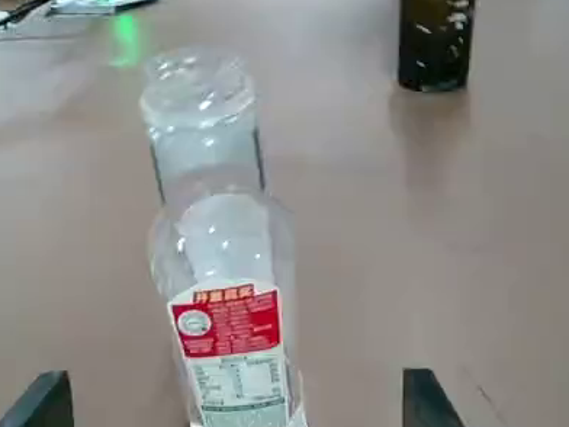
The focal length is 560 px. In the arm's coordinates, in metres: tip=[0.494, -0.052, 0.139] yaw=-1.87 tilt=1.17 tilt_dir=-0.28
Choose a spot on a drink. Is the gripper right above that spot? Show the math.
Drink: pixel (225, 275)
Where the gripper would land: below the image
Gap right in the image ≈ -0.010 m
Gap up in the image ≈ 0.061 m
Image right, in the arm's axes = (cos(yaw), sin(yaw)) = (cos(-1.87), sin(-1.87)) = (-0.295, -0.956)
Image up, in the arm's axes = (-sin(yaw), cos(yaw)) = (0.956, -0.295)
Move = gap right × image right + gap up × image up = -0.010 × (-0.295, -0.956) + 0.061 × (0.956, -0.295) = (0.061, -0.008) m
New position = tip + move = (0.494, -0.052) + (0.061, -0.008) = (0.555, -0.060) m
Distance to move = √(0.061² + (-0.008)²) = 0.062 m
Lined up (within 0.02 m)? 0.062 ≥ 0.02, so no
